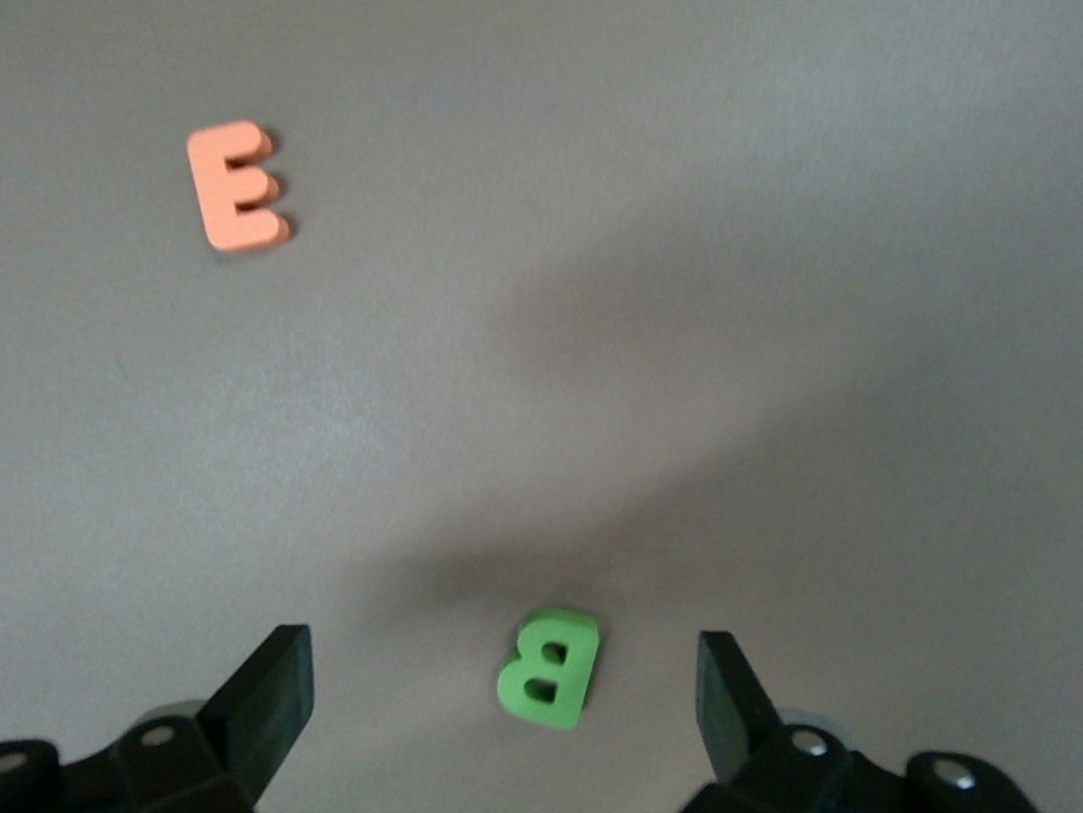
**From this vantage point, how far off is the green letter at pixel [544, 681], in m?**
0.190

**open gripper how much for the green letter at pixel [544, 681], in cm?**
2.3

